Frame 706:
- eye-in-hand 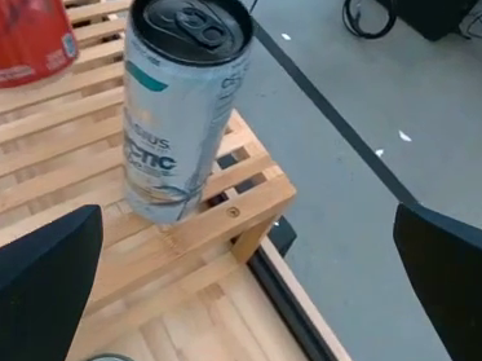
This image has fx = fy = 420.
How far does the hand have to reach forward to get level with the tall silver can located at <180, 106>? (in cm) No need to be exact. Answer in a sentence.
The forward distance from the fingertips along the approach axis to the tall silver can located at <180, 106> is 8 centimetres.

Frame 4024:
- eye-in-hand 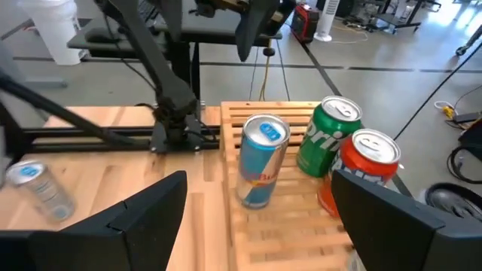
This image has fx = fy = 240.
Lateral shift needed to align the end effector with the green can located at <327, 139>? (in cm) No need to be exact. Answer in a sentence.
Compared with the fingertips, the green can located at <327, 139> sits off to the side by 11 centimetres to the right.

